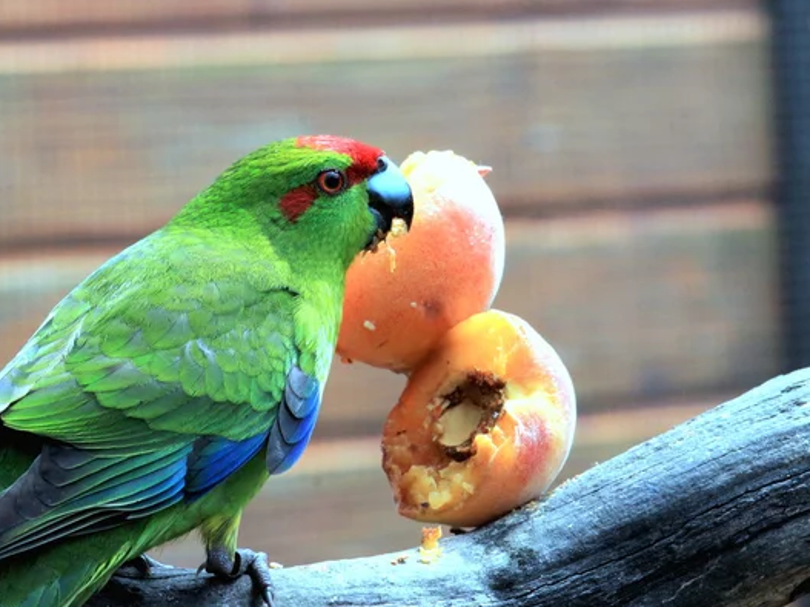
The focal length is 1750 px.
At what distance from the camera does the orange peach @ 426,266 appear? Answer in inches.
The orange peach @ 426,266 has a depth from the camera of 16.9 in.

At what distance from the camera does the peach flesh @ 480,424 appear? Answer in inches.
The peach flesh @ 480,424 has a depth from the camera of 17.1 in.

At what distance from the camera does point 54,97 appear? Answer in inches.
Point 54,97 has a depth from the camera of 23.6 in.

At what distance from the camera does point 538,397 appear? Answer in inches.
Point 538,397 has a depth from the camera of 16.9 in.

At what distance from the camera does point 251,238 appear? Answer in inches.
Point 251,238 has a depth from the camera of 17.8 in.

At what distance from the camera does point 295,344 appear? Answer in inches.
Point 295,344 has a depth from the camera of 16.8 in.

